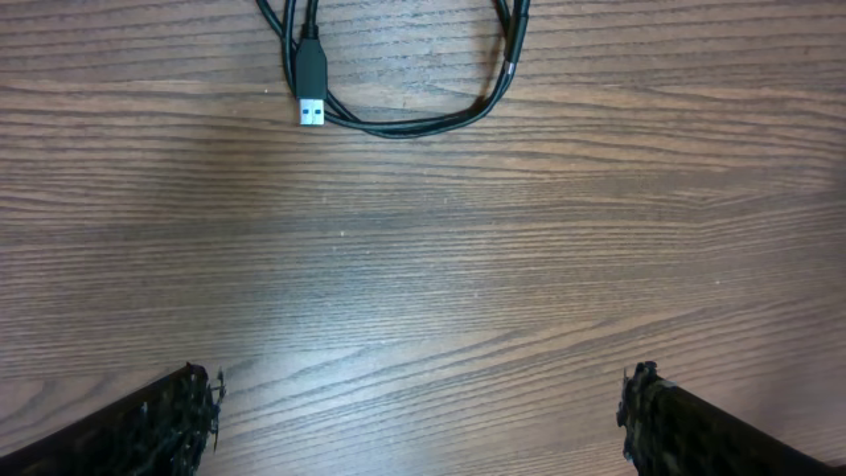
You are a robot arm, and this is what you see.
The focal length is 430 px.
Query: Operator here: in the gripper camera, should I jog up or down to aim at the USB plug seen at (309,64)?
Options: down | up
Result: up
Query: Would the hand remain short of the USB plug seen at (309,64) following a 6.6cm forward move along its axis?
Options: No | Yes
Result: Yes
Query: State the lateral offset of the USB plug seen at (309,64) with respect to the gripper tips.
Options: left 5.6cm | right 5.6cm
Result: left 5.6cm
